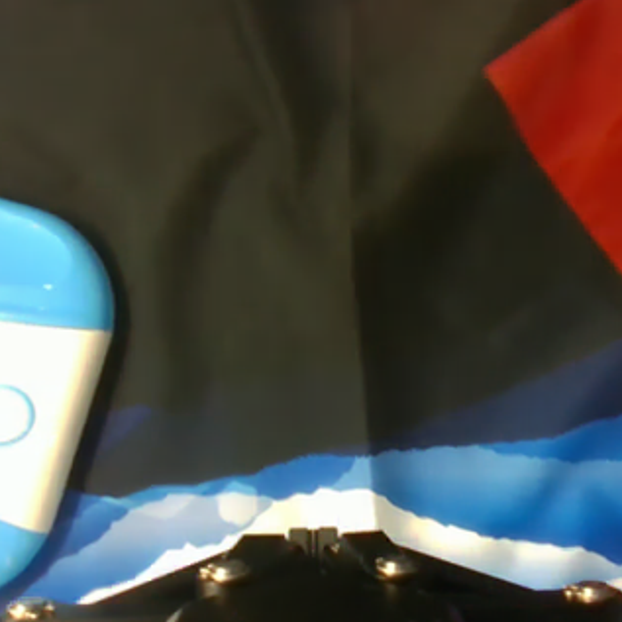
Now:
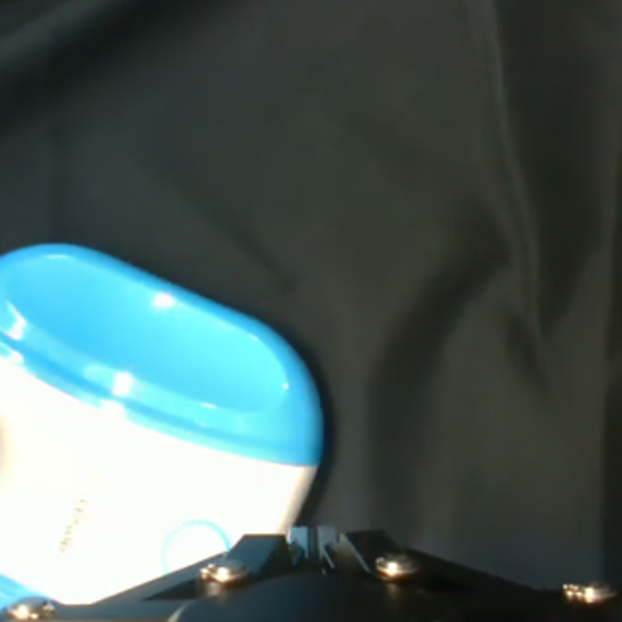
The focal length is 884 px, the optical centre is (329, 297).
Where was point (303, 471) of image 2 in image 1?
[94, 335]
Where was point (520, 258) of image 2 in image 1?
[272, 131]
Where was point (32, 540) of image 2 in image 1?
out of view
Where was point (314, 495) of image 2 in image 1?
[114, 357]
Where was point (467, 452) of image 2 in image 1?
[244, 304]
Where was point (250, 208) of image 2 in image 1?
[29, 115]
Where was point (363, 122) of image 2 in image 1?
[122, 27]
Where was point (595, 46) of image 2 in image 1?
out of view
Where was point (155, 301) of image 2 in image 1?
out of view
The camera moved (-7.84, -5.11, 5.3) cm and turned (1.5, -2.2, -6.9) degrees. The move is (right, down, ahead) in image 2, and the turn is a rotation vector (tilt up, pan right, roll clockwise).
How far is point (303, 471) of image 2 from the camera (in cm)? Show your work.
Match in image 1: (94, 335)
Lens distortion: small
With the camera's turn undone = (94, 335) rotated by (-1.5, 2.2, 6.9) degrees = (125, 331)
Disparity in x = 125 - 303 = -178 px
Pixels from centre = 125 - 329 = -204 px
Depth = (focal length * move right - pixels from centre * move ahead) / disparity = (884 * (-7.84) - (-204) * 5.3) / (-178) = (-6930.56 - (-1081.2)) / (-178) = -5849.36 / (-178) = 32.9 cm
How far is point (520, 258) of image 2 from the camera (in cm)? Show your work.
Match in image 1: (272, 131)
Lens distortion: small
With the camera's turn undone = (272, 131) rotated by (-1.5, 2.2, 6.9) degrees = (325, 151)
Disparity in x = 325 - 520 = -195 px
Pixels from centre = 325 - 329 = -4 px
Depth = (focal length * move right - pixels from centre * move ahead) / disparity = (884 * (-7.84) - (-4) * 5.3) / (-195) = (-6930.56 - (-21.2)) / (-195) = -6909.36 / (-195) = 35.4 cm
